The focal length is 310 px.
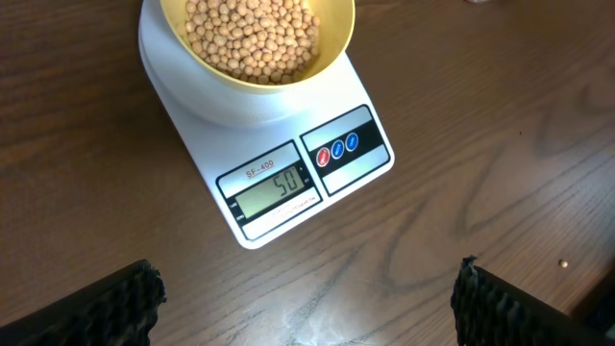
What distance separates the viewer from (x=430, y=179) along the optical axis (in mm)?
300

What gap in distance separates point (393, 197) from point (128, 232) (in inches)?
8.64

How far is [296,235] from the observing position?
0.851ft

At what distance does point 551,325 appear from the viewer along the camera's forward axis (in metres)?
0.063

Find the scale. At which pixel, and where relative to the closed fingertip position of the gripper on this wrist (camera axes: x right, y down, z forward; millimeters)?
(287, 192), offset (-17, -19, 149)

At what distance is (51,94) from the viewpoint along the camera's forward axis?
22.4 centimetres

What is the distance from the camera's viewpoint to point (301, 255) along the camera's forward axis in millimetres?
259

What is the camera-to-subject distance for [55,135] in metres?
0.222

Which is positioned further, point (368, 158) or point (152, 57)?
point (368, 158)

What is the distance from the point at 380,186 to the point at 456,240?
0.313 ft

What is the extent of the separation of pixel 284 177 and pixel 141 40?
13.9cm

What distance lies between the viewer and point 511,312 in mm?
73

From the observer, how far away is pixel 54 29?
230 mm

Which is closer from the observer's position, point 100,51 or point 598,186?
point 100,51

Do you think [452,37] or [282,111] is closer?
[282,111]

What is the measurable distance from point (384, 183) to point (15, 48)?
0.995 feet

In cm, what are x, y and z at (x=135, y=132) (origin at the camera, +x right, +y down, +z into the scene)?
(-13.3, -3.1, 23.6)

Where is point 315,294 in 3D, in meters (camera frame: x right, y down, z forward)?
(0.004, 0.100, 0.258)
